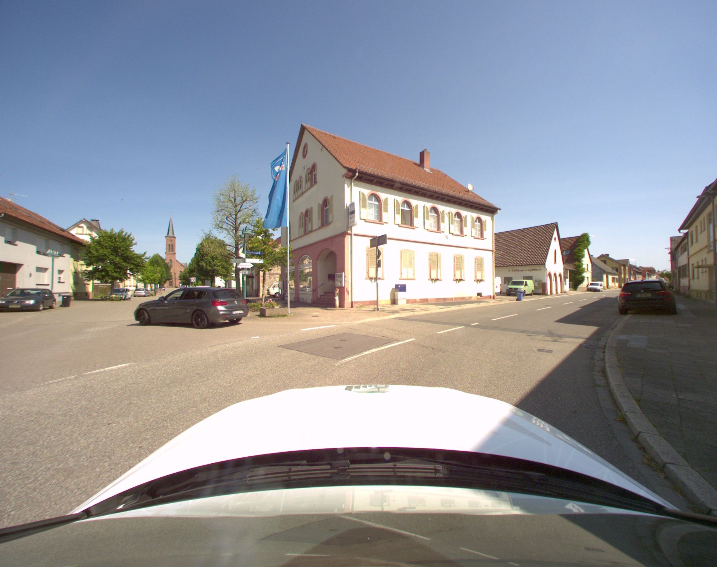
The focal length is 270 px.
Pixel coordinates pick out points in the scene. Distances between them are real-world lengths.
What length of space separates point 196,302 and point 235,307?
1.24 meters

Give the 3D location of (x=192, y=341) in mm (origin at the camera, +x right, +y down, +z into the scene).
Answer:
(-4587, 1577, 7652)

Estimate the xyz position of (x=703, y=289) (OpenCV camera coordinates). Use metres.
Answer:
(25.45, 0.43, 19.45)

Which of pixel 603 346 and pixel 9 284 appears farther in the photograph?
pixel 9 284

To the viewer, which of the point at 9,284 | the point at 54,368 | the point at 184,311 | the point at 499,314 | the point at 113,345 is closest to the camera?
the point at 54,368

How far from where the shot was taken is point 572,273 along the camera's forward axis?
169ft

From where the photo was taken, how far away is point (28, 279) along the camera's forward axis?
2331 cm

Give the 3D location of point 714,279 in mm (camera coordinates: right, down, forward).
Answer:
(19772, -247, 14637)

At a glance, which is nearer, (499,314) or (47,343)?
(47,343)

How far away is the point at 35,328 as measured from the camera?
34.9 feet

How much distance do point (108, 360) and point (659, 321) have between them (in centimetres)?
1709

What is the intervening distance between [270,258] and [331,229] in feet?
15.2

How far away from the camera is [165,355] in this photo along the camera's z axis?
6089 millimetres

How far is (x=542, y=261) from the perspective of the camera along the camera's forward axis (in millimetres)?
33657

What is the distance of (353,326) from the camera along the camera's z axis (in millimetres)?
10276

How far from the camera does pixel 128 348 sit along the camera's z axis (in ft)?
22.2

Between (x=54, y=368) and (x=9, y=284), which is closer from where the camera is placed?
(x=54, y=368)

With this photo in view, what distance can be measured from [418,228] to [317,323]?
1217 cm

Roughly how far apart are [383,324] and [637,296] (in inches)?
486

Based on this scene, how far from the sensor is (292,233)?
981 inches

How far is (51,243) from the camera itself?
27.1 meters

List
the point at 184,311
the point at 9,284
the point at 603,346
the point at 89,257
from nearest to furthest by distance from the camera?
the point at 603,346, the point at 184,311, the point at 9,284, the point at 89,257

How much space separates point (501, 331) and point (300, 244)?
58.3 feet
